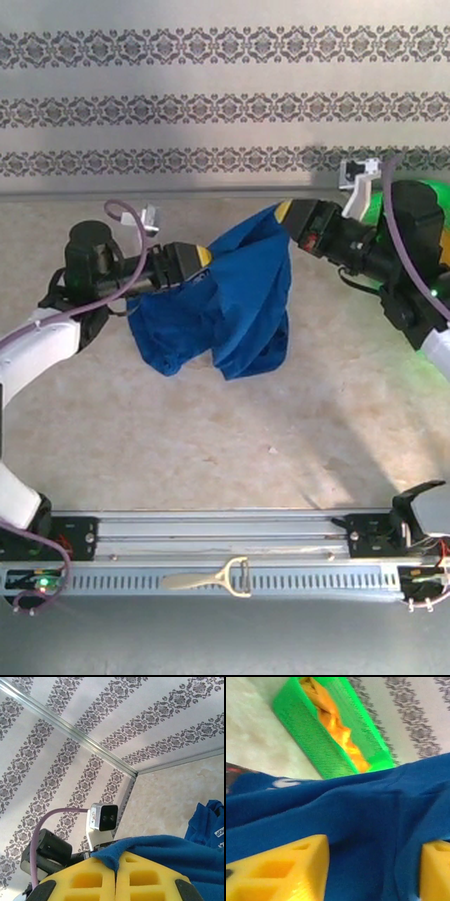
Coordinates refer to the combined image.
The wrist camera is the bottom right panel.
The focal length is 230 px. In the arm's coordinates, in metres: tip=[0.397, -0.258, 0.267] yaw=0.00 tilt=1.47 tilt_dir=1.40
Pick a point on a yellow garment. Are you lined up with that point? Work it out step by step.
Yellow garment: at (332, 719)
Where the gripper would land if lowered vertically: (371, 847)
Offset right in the picture ≈ 0.053 m, ignoring height (the point only appears left of the landing spot because of the viewpoint)
Offset up in the picture ≈ 0.322 m
Picture right, in the arm's axes = (cos(yaw), sin(yaw)) = (cos(0.00), sin(0.00)) = (1.000, 0.000)
Picture up, in the arm's axes = (-sin(yaw), cos(yaw)) = (0.000, 1.000)
Move = offset right * picture right + offset up * picture up = 0.053 * (1.000, 0.000) + 0.322 * (0.000, 1.000) = (0.053, 0.322) m
Goal = tip + move = (0.397, -0.258) + (0.053, 0.322) = (0.450, 0.064) m
Length of the move = sqrt(0.053^2 + 0.322^2) = 0.326 m
Lined up (within 0.02 m)? 0.326 >= 0.02, so no
